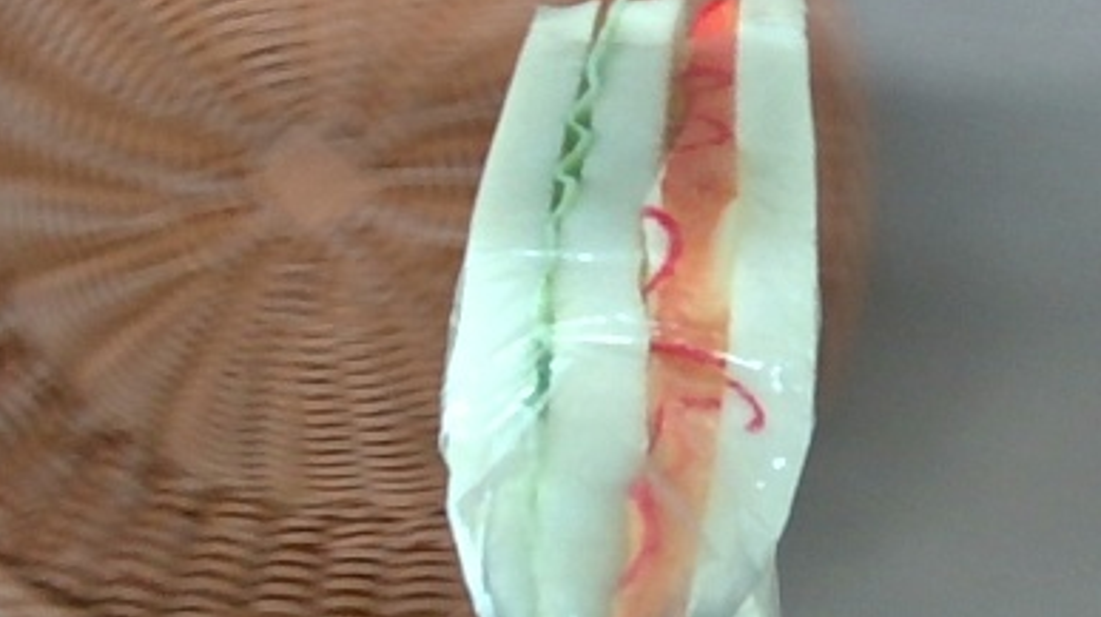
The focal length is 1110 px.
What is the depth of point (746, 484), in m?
0.125
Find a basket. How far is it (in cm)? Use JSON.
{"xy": [160, 214], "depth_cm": 32.1}
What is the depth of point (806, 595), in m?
0.358
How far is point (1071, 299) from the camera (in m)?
0.327
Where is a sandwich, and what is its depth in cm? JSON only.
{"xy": [638, 385], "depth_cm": 12.9}
